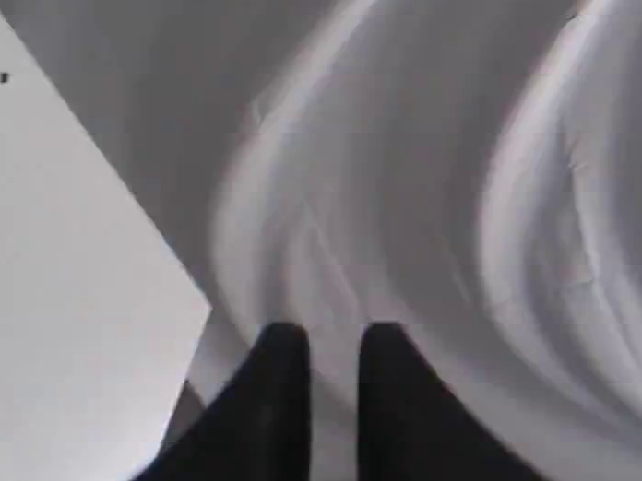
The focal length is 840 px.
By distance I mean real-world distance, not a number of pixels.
**If I drew a straight line from the point at (491, 452) to the point at (515, 474), how long would it be? No need to be exact. Answer in a sentence.**
My estimate is 4mm.

**Work out how far the point at (46, 266) is from the point at (340, 286). No need to be exact. Tell me briefly.**
Straight line: 900mm.

**Is the point at (152, 404) nearer to the camera than the point at (340, 286), or the other way round? Answer in a sentence.**
The nearer one is the point at (152, 404).

**How much extra depth does the point at (82, 344) have over the point at (515, 474)? No need to be exact. Tell me briefly.**
Estimated 315mm.

**What's the distance to the point at (46, 266) from the camera position? No need to be exact. Tell me briefly.**
375mm.

**Estimate the camera's range to the point at (134, 135). No need to be exact. Answer in a sentence.**
I'd say 1211mm.

